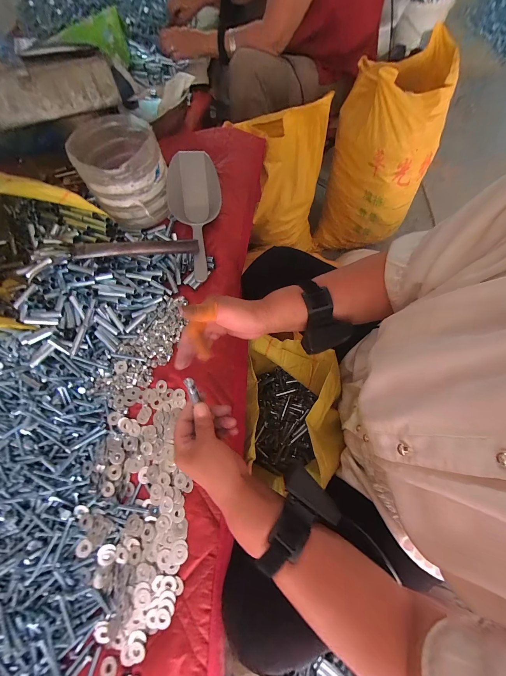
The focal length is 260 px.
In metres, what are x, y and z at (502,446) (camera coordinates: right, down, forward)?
(0.172, 0.075, 0.179)

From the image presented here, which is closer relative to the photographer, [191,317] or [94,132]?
[191,317]

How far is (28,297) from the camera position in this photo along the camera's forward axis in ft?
1.409

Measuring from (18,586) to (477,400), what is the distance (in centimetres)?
59.3

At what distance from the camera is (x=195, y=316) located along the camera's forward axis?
0.310 m

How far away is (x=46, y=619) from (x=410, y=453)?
0.509 metres

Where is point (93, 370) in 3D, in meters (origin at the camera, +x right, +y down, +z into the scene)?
(-0.276, 0.057, 0.452)

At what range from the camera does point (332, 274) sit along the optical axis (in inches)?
14.27

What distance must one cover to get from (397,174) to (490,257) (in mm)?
693

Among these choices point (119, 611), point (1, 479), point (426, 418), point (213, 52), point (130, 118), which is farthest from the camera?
point (213, 52)

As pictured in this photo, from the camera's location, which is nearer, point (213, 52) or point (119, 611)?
point (119, 611)

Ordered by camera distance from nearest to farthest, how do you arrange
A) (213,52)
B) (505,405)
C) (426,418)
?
1. (505,405)
2. (426,418)
3. (213,52)

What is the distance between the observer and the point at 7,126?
0.491 m

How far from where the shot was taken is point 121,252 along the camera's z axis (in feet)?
1.533

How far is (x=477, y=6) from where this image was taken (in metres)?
1.365

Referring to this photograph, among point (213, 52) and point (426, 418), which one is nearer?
point (426, 418)

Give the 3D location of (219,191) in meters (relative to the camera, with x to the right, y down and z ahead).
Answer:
(-0.072, -0.314, 0.560)

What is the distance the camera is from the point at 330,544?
284 mm

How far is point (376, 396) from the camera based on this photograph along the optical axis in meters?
0.282

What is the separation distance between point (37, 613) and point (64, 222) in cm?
61.1

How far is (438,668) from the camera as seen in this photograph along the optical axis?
0.663 feet

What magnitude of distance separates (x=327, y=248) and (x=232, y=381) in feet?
2.621

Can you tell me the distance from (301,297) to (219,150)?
1.637ft
